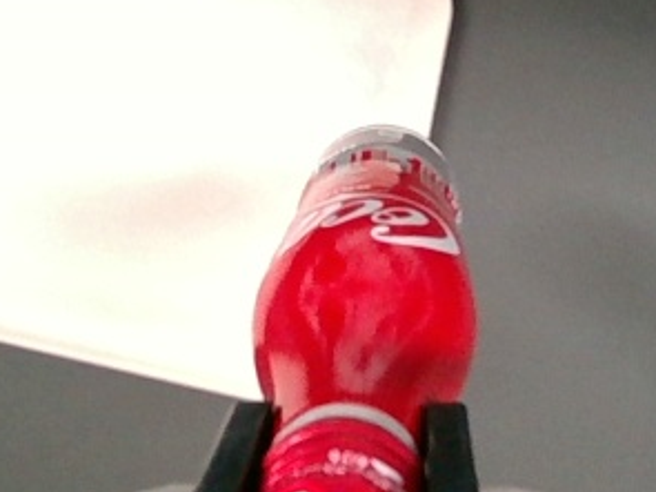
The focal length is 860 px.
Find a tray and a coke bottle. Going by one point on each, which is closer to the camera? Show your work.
Tray: at (67, 134), depth ≈ 50.3 cm
Coke bottle: at (361, 321), depth ≈ 17.1 cm
Depths: 17.1 < 50.3
Closer to the camera: coke bottle
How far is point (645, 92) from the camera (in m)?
0.470
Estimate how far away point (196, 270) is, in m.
0.504
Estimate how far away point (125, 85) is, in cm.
49.7
